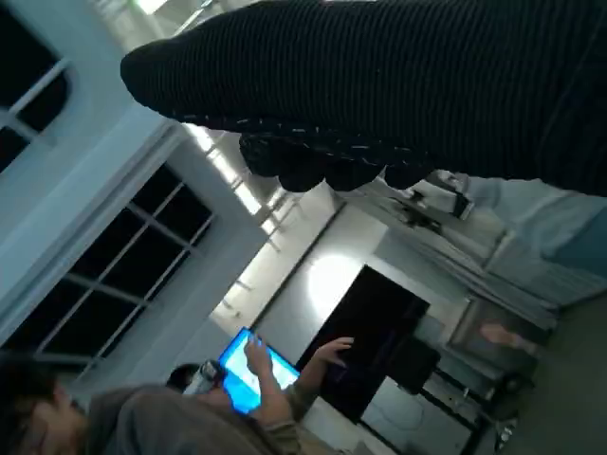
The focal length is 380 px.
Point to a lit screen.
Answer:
(239, 366)

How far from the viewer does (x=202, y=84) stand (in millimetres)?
78

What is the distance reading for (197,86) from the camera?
0.079 meters
